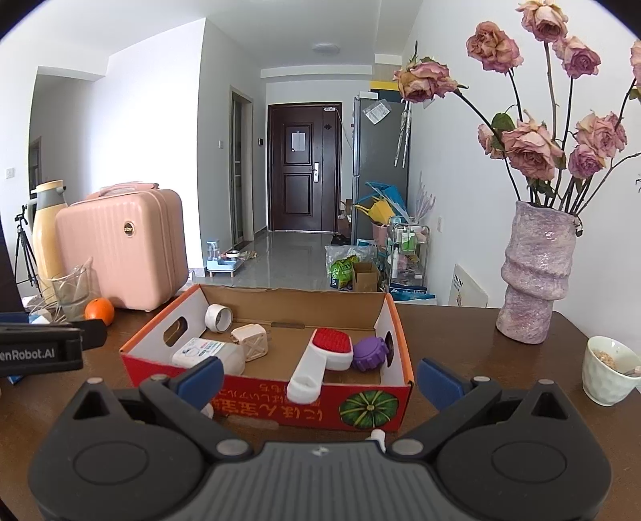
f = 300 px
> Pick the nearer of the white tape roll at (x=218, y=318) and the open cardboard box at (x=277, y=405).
the open cardboard box
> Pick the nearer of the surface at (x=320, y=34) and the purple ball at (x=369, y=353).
the purple ball at (x=369, y=353)
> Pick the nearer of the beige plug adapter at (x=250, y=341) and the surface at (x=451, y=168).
the beige plug adapter at (x=250, y=341)
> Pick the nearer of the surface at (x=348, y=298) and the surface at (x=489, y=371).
the surface at (x=489, y=371)
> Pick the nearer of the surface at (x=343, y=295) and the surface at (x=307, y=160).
the surface at (x=343, y=295)
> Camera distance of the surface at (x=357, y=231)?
~120.2 in
